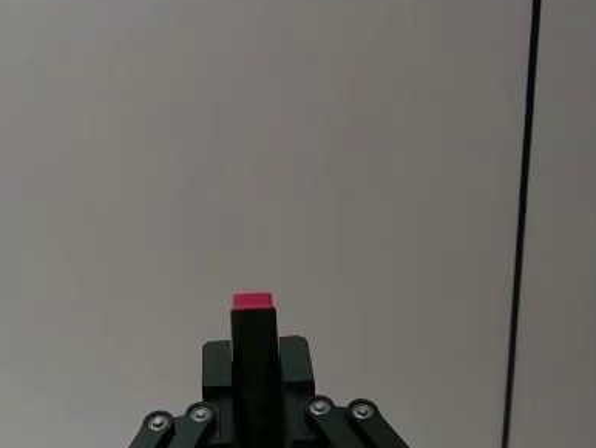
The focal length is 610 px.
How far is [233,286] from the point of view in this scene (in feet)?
1.336

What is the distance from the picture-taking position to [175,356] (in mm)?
448

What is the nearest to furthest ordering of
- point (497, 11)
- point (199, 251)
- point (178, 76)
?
point (497, 11)
point (178, 76)
point (199, 251)

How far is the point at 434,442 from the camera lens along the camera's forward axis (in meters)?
0.437

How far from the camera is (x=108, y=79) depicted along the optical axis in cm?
35.1

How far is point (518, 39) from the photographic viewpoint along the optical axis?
0.302 m

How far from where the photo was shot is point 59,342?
1.526ft

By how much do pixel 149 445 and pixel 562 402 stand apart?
33.6 centimetres

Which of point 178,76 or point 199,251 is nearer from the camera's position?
point 178,76

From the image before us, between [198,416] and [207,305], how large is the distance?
0.281 meters

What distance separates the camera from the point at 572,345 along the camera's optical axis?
0.379 m

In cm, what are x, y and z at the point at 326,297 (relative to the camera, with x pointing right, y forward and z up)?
(1.7, 39.7, -4.6)

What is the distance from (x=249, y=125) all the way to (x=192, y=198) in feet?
0.211

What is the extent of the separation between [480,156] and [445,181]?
0.023 m

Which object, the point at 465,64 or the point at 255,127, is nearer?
the point at 465,64

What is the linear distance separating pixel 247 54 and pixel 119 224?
5.90 inches

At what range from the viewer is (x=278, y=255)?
0.389 meters

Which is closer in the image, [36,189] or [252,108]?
[252,108]

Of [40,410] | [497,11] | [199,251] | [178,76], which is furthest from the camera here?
[40,410]

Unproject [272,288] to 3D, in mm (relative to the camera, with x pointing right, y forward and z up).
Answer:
(-17, 402, -41)

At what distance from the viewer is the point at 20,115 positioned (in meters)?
0.374

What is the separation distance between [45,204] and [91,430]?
208 mm

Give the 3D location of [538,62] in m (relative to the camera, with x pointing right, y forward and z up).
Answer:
(0.118, 0.305, 0.080)
